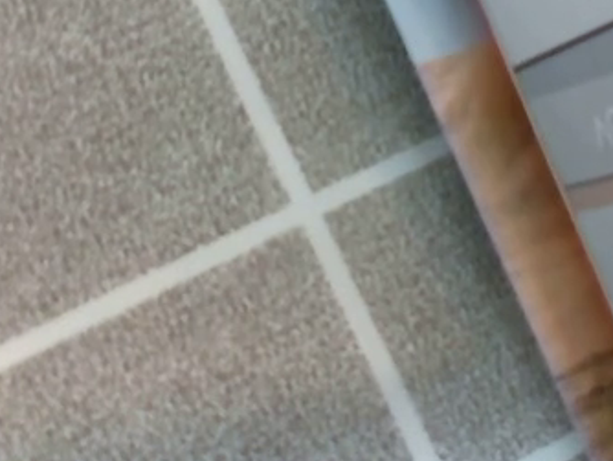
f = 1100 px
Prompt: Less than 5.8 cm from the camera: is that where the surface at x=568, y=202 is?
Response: No

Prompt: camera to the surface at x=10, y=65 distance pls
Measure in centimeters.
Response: 12.5 cm

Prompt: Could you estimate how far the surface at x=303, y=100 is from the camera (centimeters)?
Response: 13.0 cm

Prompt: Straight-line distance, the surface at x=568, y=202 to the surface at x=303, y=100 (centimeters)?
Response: 3.3 cm

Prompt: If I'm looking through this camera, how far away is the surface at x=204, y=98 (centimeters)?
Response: 12.8 cm

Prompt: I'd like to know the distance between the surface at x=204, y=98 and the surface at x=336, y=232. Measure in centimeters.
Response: 2.2 cm

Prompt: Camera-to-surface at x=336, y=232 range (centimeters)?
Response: 13.0 cm

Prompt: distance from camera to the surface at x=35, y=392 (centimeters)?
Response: 12.3 cm

